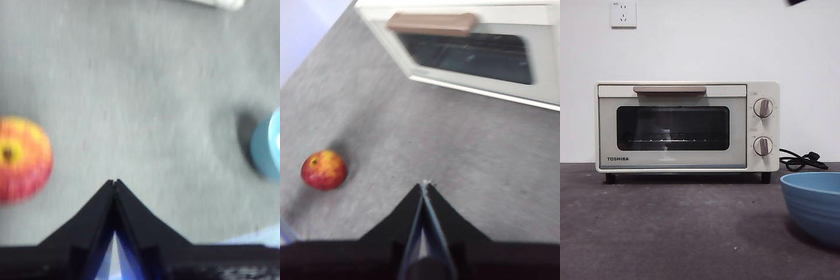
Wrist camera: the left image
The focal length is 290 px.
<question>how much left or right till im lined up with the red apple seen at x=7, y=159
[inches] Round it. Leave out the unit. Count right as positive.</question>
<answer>-3</answer>
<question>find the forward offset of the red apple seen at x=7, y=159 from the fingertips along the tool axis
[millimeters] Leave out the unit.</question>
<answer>103</answer>
